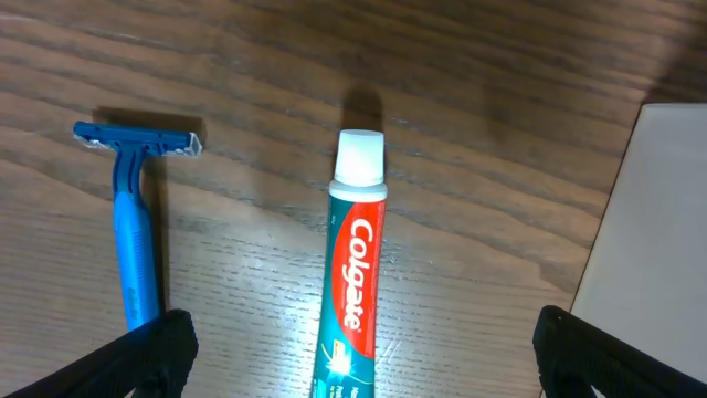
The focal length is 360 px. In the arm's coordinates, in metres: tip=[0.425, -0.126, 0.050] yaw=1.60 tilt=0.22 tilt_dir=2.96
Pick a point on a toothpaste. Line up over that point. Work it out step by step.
Toothpaste: at (356, 265)
Spot straight below the gripper: (348, 267)
Gap right in the image ≈ 0.003 m
Gap up in the image ≈ 0.001 m
Image right, in the arm's axes = (cos(yaw), sin(yaw)) = (cos(1.60), sin(1.60)) = (-0.029, 1.000)
Image up, in the arm's axes = (-sin(yaw), cos(yaw)) = (-1.000, -0.029)
Move = gap right · image right + gap up · image up = 0.003 · (-0.029, 1.000) + 0.001 · (-1.000, -0.029) = (-0.001, 0.003) m
New position = tip + move = (0.425, -0.126) + (-0.001, 0.003) = (0.424, -0.123) m
Length of the move = √((-0.001)² + 0.003²) = 0.003 m
Lined up before the move (within 0.02 m)? 0.003 < 0.02, so yes
